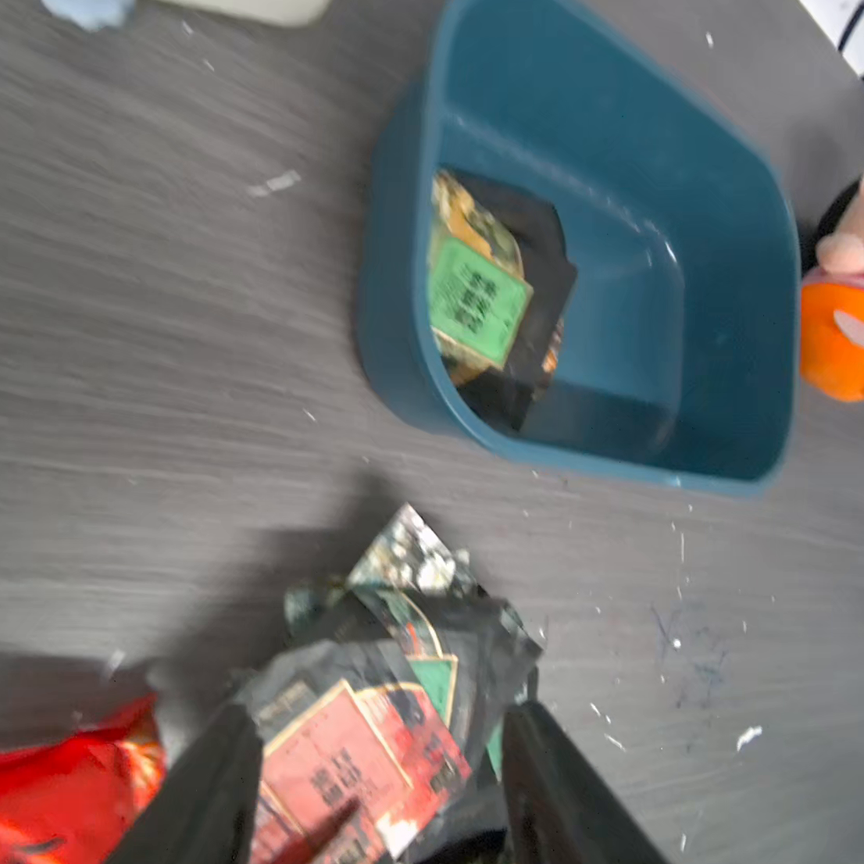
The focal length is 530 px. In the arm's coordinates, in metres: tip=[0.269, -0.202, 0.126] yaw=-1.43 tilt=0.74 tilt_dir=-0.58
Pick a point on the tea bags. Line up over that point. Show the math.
Tea bags: pixel (406, 637)
Going straight down, the gripper lands at: (211, 610)
Offset right in the image ≈ 0.061 m
Offset up in the image ≈ -0.011 m
Image right, in the arm's axes = (cos(yaw), sin(yaw)) = (cos(-1.43), sin(-1.43)) = (0.140, -0.990)
Image up, in the arm's axes = (-sin(yaw), cos(yaw)) = (0.990, 0.140)
Move = offset right × image right + offset up × image up = 0.061 × (0.140, -0.990) + (-0.011) × (0.990, 0.140) = (-0.002, -0.062) m
Goal = tip + move = (0.269, -0.202) + (-0.002, -0.062) = (0.267, -0.264) m
Length of the move = √((-0.002)² + (-0.062)²) = 0.062 m
Lined up to begin with (within 0.02 m)? 0.062 ≥ 0.02, so no
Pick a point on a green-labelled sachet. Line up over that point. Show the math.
Green-labelled sachet: pixel (476, 301)
Going straight down, the gripper lands at: (211, 610)
Offset right in the image ≈ 0.099 m
Offset up in the image ≈ 0.111 m
Image right, in the arm's axes = (cos(yaw), sin(yaw)) = (cos(-1.43), sin(-1.43)) = (0.140, -0.990)
Image up, in the arm's axes = (-sin(yaw), cos(yaw)) = (0.990, 0.140)
Move = offset right × image right + offset up × image up = 0.099 × (0.140, -0.990) + 0.111 × (0.990, 0.140) = (0.124, -0.082) m
Goal = tip + move = (0.269, -0.202) + (0.124, -0.082) = (0.393, -0.284) m
Length of the move = √(0.124² + (-0.082)²) = 0.149 m
Lined up to begin with (within 0.02 m)? 0.149 ≥ 0.02, so no
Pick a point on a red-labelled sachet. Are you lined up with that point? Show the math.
Red-labelled sachet: pixel (340, 774)
Going straight down, the gripper lands at: (211, 610)
Offset right in the image ≈ 0.035 m
Offset up in the image ≈ -0.049 m
Image right, in the arm's axes = (cos(yaw), sin(yaw)) = (cos(-1.43), sin(-1.43)) = (0.140, -0.990)
Image up, in the arm's axes = (-sin(yaw), cos(yaw)) = (0.990, 0.140)
Move = offset right × image right + offset up × image up = 0.035 × (0.140, -0.990) + (-0.049) × (0.990, 0.140) = (-0.044, -0.042) m
Goal = tip + move = (0.269, -0.202) + (-0.044, -0.042) = (0.225, -0.244) m
Length of the move = √((-0.044)² + (-0.042)²) = 0.061 m
Lined up (within 0.02 m)? 0.061 ≥ 0.02, so no
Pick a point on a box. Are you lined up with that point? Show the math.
Box: pixel (746, 255)
Going straight down, the gripper lands at: (211, 610)
Offset right in the image ≈ 0.278 m
Offset up in the image ≈ 0.158 m
Image right, in the arm's axes = (cos(yaw), sin(yaw)) = (cos(-1.43), sin(-1.43)) = (0.140, -0.990)
Image up, in the arm's axes = (-sin(yaw), cos(yaw)) = (0.990, 0.140)
Move = offset right × image right + offset up × image up = 0.278 × (0.140, -0.990) + 0.158 × (0.990, 0.140) = (0.195, -0.253) m
Goal = tip + move = (0.269, -0.202) + (0.195, -0.253) = (0.464, -0.455) m
Length of the move = √(0.195² + (-0.253)²) = 0.319 m
Lined up (within 0.02 m)? 0.319 ≥ 0.02, so no
